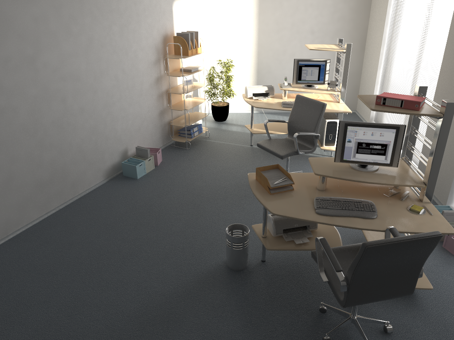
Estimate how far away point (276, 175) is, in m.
3.411
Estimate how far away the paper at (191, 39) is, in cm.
575.9
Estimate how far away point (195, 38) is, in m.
5.832
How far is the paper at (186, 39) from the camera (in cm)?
566.0
